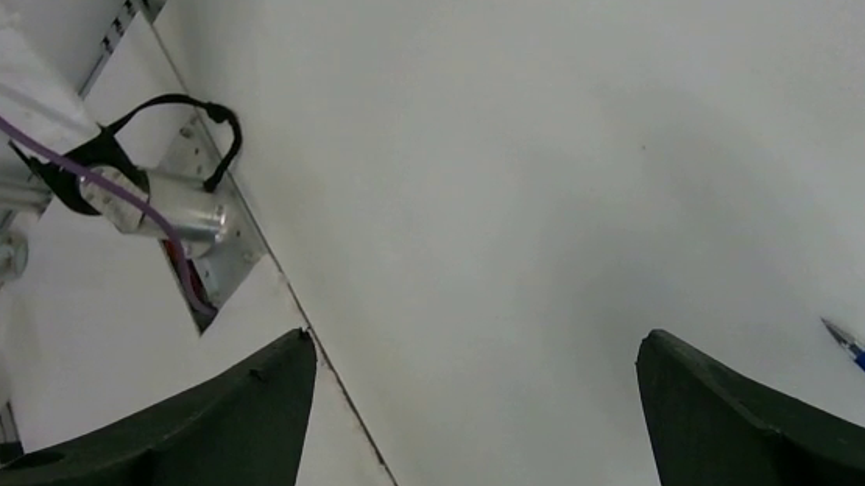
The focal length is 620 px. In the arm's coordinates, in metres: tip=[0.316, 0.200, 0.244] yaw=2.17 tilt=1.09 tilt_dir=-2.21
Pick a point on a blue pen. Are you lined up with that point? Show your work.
Blue pen: pixel (862, 355)
Spot straight below the gripper: (708, 340)
Offset right in the picture: about 0.079 m
Offset up in the picture: about -0.009 m
Picture right, in the arm's axes = (cos(yaw), sin(yaw)) = (cos(2.17), sin(2.17)) = (-0.564, 0.826)
Picture up, in the arm's axes = (-sin(yaw), cos(yaw)) = (-0.826, -0.564)
Move = offset right * picture right + offset up * picture up = 0.079 * (-0.564, 0.826) + (-0.009) * (-0.826, -0.564) = (-0.037, 0.070) m
Goal = tip + move = (0.316, 0.200) + (-0.037, 0.070) = (0.279, 0.270) m
Length of the move = sqrt((-0.037)^2 + 0.070^2) = 0.079 m
Lined up (within 0.02 m)? 0.079 >= 0.02, so no
